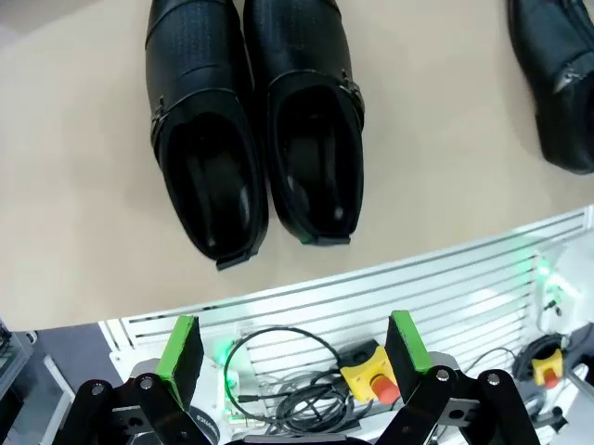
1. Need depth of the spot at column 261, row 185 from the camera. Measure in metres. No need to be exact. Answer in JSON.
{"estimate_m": 0.22}
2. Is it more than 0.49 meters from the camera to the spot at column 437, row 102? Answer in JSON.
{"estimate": false}
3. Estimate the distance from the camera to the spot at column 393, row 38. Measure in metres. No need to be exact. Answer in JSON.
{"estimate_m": 0.29}
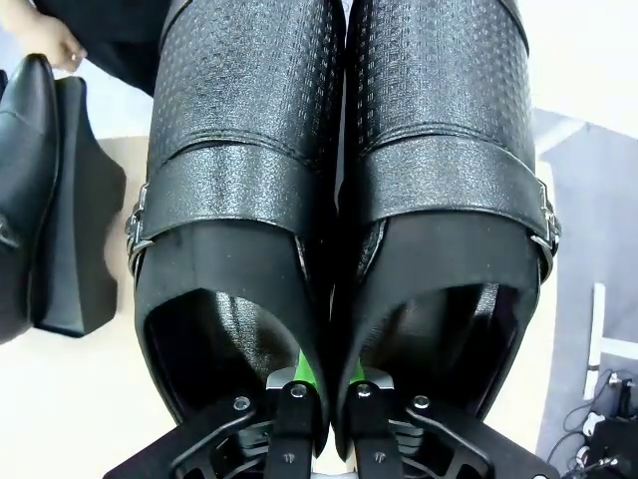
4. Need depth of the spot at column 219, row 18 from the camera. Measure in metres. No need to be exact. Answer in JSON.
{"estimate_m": 0.10}
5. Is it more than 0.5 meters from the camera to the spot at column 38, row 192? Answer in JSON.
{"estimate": false}
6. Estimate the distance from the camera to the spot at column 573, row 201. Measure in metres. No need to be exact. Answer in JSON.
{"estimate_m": 1.18}
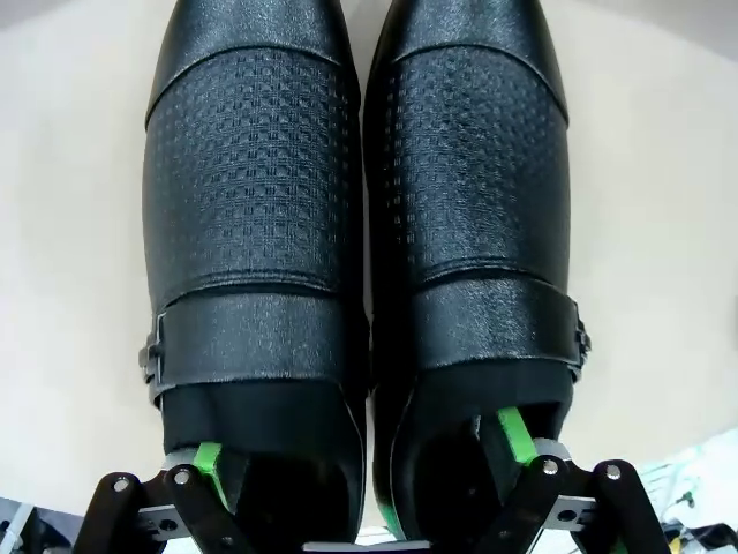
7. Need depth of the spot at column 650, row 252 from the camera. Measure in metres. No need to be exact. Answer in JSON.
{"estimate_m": 0.21}
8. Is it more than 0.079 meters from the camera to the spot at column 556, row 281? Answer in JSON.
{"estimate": true}
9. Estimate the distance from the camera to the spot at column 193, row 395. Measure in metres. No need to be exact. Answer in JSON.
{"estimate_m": 0.10}
